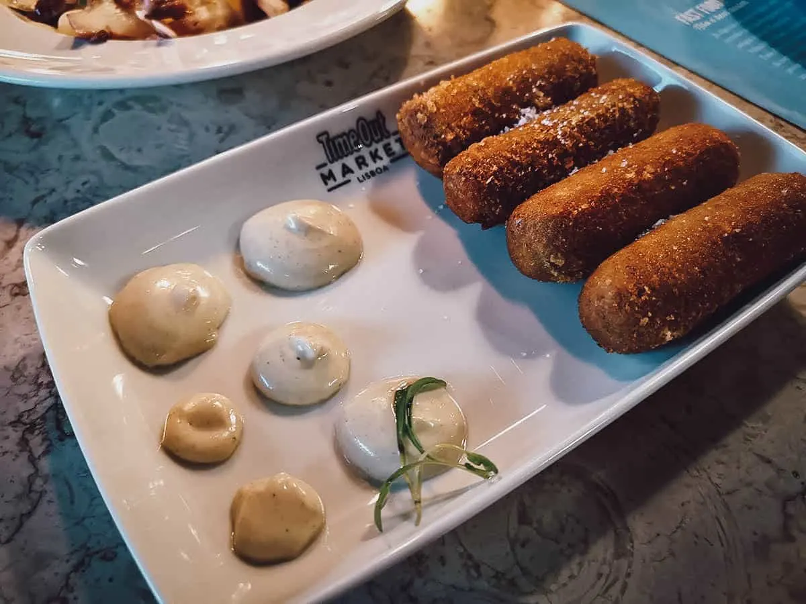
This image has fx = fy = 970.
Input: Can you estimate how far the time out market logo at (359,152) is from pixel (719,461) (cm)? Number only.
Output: 15.3
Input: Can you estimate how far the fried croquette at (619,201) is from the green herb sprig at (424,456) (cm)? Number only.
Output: 10.5
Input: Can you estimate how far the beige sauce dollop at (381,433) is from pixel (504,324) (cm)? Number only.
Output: 5.8
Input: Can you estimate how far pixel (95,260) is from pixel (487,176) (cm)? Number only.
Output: 12.3
